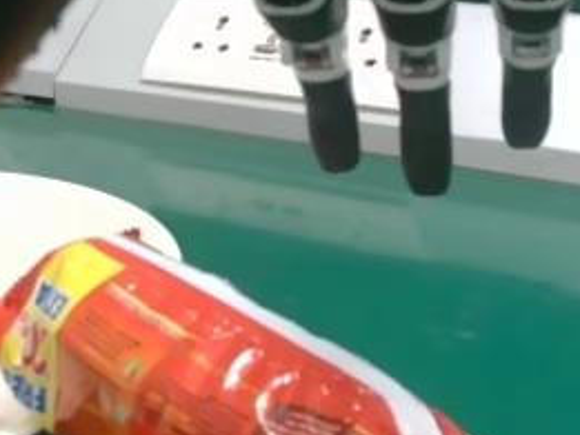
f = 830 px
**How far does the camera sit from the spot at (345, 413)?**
That's 17.1 cm.

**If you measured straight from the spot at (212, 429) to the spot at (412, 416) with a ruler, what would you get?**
Roughly 4.2 cm in a straight line.

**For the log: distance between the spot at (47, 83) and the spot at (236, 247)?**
It's about 31.9 cm.

